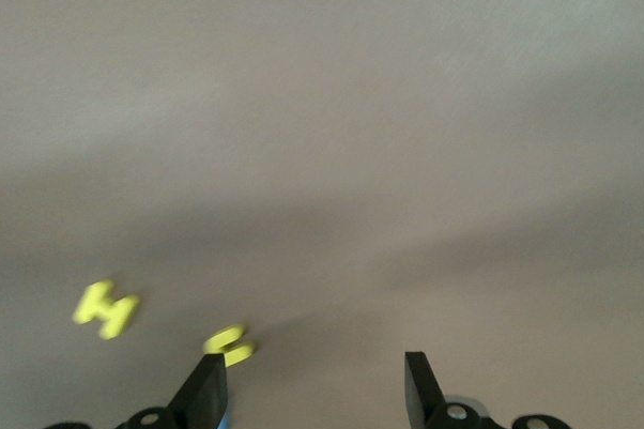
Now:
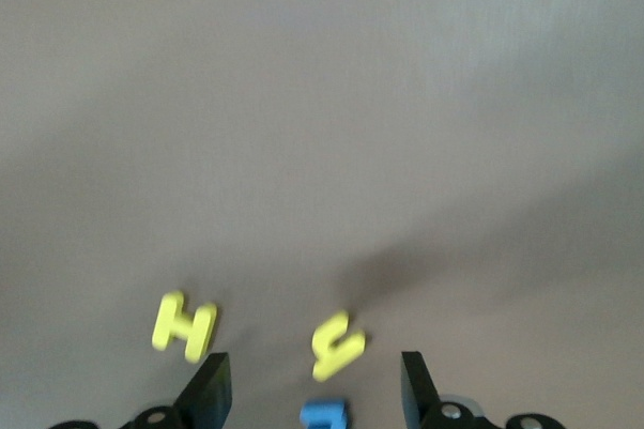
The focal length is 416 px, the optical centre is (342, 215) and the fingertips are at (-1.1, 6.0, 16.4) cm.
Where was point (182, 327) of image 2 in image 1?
[105, 309]
